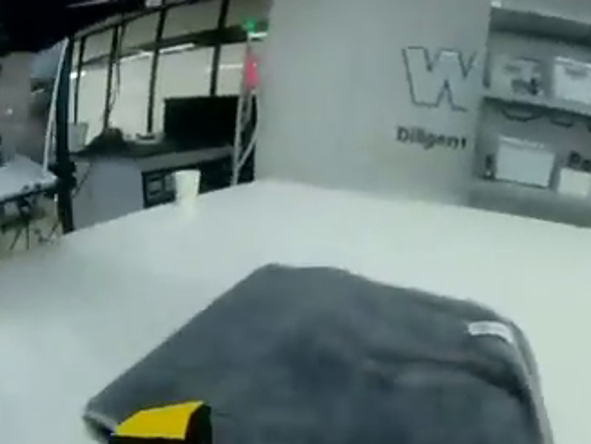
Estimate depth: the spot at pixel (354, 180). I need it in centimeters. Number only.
294.4
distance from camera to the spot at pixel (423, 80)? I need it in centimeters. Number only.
257.1
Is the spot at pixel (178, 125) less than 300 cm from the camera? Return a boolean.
False
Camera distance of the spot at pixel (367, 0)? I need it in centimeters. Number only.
258.0
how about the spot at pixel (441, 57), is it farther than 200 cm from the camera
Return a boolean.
True
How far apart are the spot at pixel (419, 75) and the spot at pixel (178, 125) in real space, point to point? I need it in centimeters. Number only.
241.2
